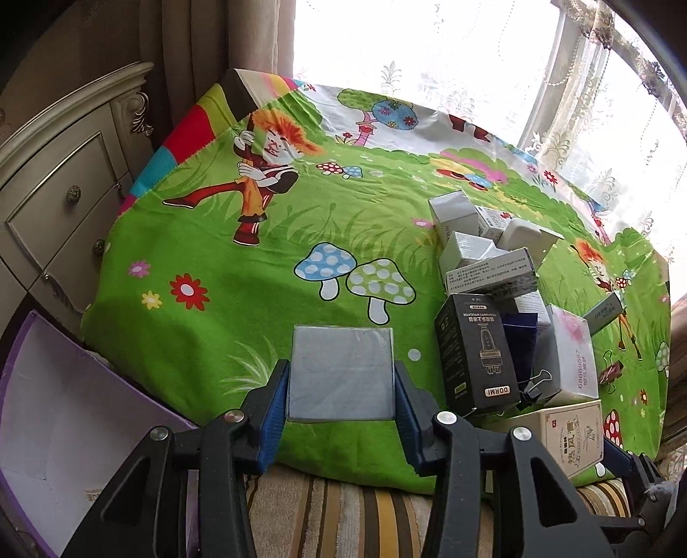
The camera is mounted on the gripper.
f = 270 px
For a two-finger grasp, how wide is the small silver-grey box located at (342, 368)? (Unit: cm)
4.2 cm
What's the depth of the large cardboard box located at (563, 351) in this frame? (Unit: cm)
15.9 cm
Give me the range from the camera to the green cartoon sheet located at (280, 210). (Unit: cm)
26.8 cm
